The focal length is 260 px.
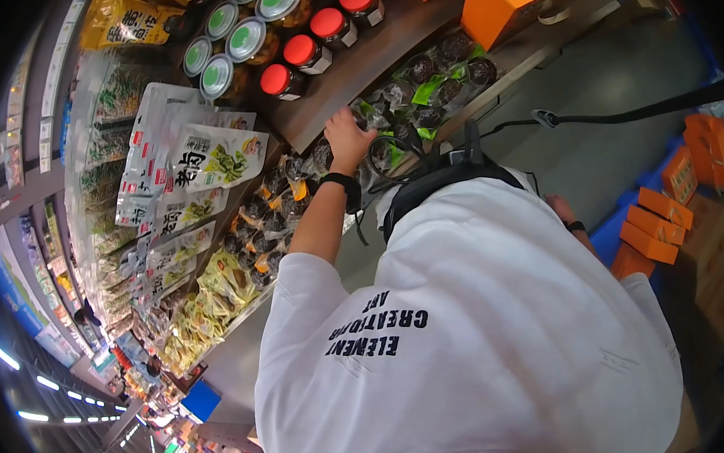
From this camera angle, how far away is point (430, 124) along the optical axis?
1.913 feet

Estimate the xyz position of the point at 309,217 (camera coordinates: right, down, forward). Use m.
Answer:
(-0.084, -0.015, 0.410)

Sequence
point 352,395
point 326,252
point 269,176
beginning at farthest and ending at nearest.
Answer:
point 269,176 → point 326,252 → point 352,395

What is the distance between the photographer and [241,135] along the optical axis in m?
0.523

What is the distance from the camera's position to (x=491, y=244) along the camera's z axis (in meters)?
0.218

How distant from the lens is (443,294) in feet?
0.645

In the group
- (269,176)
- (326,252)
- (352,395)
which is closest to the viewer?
(352,395)

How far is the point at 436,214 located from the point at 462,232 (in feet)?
0.211

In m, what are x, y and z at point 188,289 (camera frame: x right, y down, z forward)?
(-0.829, 0.289, 0.991)

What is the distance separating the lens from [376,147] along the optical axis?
2.008ft

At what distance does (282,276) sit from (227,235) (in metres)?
0.625

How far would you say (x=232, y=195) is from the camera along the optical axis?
709 millimetres

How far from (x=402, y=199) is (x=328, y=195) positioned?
0.139m

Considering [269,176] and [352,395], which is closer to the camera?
[352,395]

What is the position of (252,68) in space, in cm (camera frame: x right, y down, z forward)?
(-24.9, -35.5, 45.9)

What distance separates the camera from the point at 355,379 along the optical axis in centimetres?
16.7

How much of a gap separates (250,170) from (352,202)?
0.296 meters

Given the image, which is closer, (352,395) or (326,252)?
(352,395)

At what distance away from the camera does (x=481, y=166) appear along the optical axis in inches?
13.43

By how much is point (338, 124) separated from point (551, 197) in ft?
1.786

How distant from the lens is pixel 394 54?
0.503m

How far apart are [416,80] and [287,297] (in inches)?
22.35
